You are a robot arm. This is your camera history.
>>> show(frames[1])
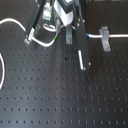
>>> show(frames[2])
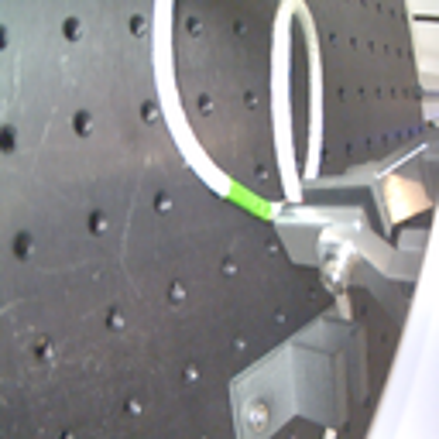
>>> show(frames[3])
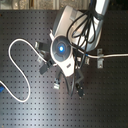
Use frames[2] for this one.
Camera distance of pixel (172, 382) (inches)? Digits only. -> 5.1
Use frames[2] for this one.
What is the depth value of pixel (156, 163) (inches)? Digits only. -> 5.0
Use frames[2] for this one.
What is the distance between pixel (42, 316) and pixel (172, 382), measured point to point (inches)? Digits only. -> 2.0
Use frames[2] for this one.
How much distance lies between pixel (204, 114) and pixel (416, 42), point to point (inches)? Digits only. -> 14.3
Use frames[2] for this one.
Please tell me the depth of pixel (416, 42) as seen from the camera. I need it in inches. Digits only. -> 14.8
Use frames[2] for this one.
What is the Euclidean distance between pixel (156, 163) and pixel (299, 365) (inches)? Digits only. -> 3.7
